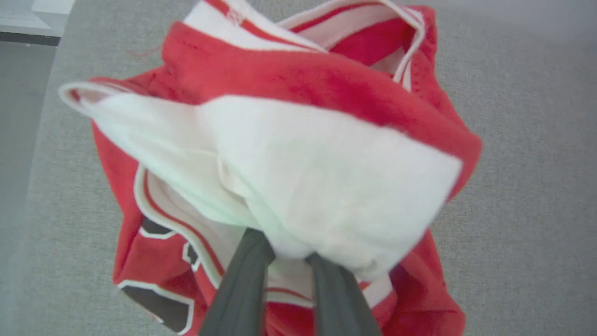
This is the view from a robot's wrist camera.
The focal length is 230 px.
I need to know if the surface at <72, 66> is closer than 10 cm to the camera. nope
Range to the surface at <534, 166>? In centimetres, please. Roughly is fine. 20 cm
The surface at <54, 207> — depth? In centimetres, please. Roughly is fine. 16 cm
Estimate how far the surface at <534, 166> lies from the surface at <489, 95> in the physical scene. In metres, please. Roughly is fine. 0.08 m
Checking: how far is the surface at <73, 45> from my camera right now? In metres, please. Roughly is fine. 0.18 m
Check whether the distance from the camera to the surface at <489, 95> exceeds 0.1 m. yep
